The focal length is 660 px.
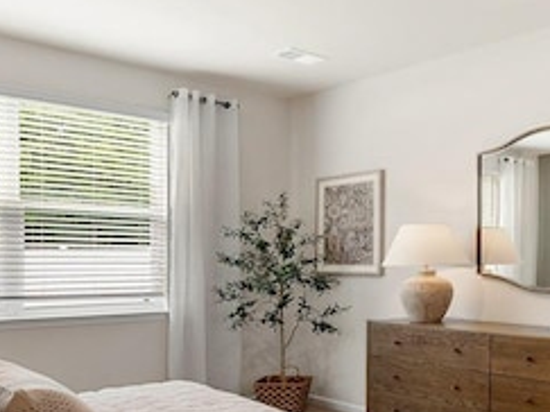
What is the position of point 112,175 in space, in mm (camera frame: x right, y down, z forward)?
(-1090, -192, 4915)

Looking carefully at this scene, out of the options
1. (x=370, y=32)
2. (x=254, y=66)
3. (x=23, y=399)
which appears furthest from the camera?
(x=254, y=66)

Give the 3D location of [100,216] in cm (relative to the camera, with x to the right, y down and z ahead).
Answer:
(-116, 9, 486)

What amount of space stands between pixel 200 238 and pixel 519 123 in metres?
2.41

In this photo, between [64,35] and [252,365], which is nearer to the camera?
[64,35]

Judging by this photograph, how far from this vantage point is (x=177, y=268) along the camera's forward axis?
194 inches

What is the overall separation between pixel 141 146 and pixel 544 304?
9.98 ft

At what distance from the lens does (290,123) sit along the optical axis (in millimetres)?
5732

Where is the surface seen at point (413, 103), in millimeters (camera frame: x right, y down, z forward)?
(982, -716, 4622)

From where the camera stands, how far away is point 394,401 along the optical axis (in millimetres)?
3818

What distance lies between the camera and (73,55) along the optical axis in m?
4.80

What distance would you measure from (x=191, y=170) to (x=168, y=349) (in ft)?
4.27

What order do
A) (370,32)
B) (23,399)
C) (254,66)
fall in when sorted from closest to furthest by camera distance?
1. (23,399)
2. (370,32)
3. (254,66)

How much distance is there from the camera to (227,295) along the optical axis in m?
5.04

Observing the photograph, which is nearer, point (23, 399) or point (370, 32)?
point (23, 399)

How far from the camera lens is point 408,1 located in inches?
139

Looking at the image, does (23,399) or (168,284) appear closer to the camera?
(23,399)

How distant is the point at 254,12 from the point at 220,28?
1.15 ft

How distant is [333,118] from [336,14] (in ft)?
5.13

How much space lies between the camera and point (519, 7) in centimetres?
350

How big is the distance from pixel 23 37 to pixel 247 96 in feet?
5.37

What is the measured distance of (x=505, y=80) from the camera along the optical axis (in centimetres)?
397

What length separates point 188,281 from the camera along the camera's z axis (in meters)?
4.92
